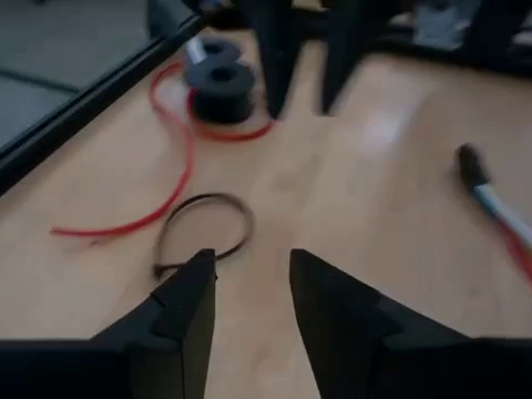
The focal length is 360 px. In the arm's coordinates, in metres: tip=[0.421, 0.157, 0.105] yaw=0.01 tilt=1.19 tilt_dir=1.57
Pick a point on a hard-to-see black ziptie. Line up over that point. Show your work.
Hard-to-see black ziptie: pixel (213, 197)
Spot straight below the gripper: (236, 392)
Gap right in the picture ~ -0.015 m
Gap up in the picture ~ 0.135 m
Picture right, in the arm's axes = (cos(yaw), sin(yaw)) = (cos(0.01), sin(0.01)) = (1.000, 0.010)
Picture up, in the arm's axes = (-sin(yaw), cos(yaw)) = (-0.010, 1.000)
Move = gap right * picture right + gap up * picture up = -0.015 * (1.000, 0.010) + 0.135 * (-0.010, 1.000) = (-0.016, 0.135) m
Goal = tip + move = (0.421, 0.157) + (-0.016, 0.135) = (0.405, 0.292) m
Distance to move = sqrt((-0.016)**2 + 0.135**2) = 0.136 m
Lined up before the move (within 0.02 m)? 0.136 >= 0.02, so no
